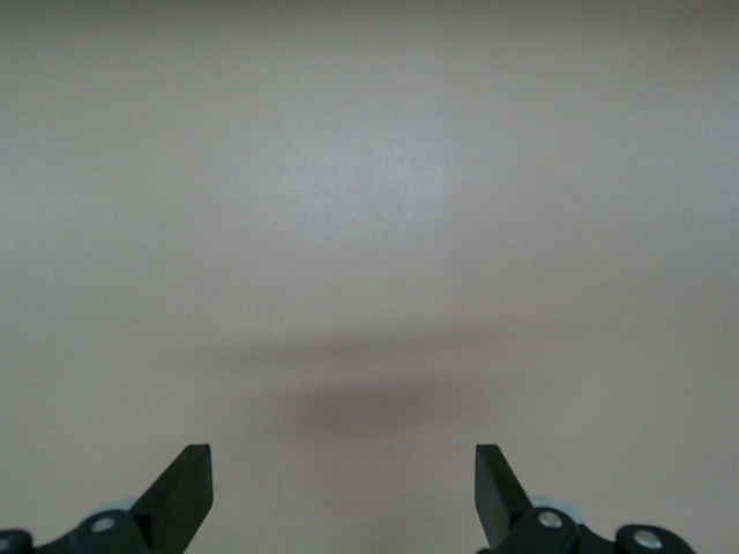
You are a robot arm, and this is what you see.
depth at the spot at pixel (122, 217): 21.4 inches
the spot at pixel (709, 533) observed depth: 23.4 inches
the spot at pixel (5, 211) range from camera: 21.2 inches
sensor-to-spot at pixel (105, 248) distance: 21.5 inches
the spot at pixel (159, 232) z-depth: 21.5 inches
